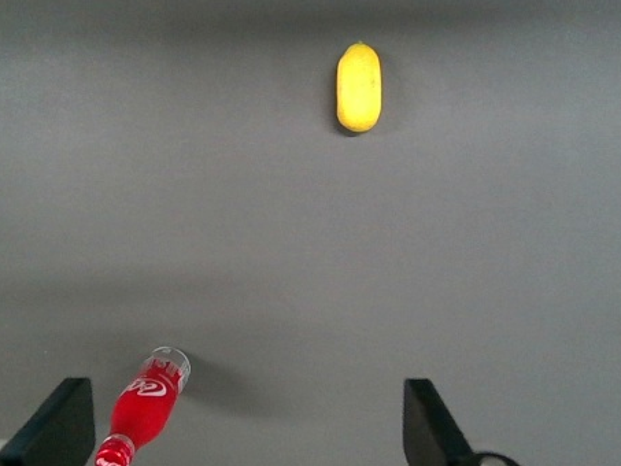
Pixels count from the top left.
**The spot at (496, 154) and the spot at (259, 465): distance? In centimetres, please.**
43 centimetres

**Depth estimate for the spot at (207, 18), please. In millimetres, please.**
535 millimetres

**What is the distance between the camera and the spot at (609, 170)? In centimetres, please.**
58 centimetres

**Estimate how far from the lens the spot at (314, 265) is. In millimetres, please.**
592 millimetres

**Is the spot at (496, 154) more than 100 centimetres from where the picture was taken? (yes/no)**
no

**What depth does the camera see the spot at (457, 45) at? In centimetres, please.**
55 centimetres

